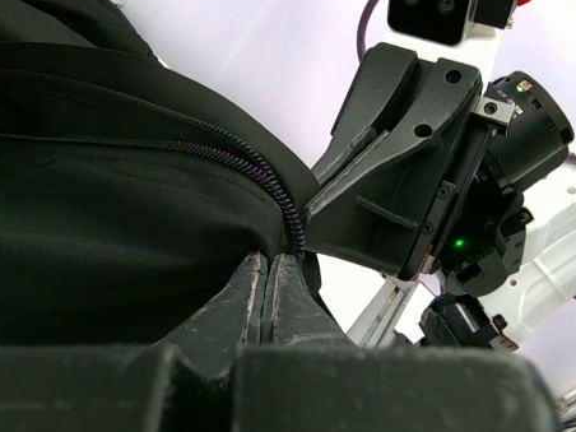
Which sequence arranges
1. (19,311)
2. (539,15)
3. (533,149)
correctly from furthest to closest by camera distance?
(539,15), (533,149), (19,311)

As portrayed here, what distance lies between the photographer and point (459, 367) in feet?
0.11

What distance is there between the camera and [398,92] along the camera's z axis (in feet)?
0.73

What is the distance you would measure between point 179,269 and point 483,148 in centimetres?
15.1

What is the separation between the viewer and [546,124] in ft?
0.95

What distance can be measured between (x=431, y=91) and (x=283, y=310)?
6.01 inches

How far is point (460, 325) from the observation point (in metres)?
0.48

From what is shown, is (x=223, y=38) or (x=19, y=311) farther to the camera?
(x=223, y=38)

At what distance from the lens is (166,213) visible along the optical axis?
17.4 cm

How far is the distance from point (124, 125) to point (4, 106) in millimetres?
48

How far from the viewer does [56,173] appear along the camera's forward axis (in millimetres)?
189

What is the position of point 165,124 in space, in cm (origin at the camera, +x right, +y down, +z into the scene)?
(-4.5, -3.3, 18.2)

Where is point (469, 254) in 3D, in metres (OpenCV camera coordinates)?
(0.126, 0.026, 0.346)

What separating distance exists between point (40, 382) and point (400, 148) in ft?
0.59

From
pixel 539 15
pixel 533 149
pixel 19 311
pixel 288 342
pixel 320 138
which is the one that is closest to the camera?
pixel 288 342

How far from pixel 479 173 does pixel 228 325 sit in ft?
0.81

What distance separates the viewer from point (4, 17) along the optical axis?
0.40m

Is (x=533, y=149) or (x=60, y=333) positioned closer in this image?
(x=60, y=333)

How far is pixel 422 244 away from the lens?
0.22m

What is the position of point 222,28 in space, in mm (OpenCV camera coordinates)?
(-114, -327, 868)

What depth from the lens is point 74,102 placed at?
0.18 m

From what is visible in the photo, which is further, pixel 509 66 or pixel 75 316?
pixel 509 66

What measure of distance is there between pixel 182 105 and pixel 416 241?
11.6 centimetres
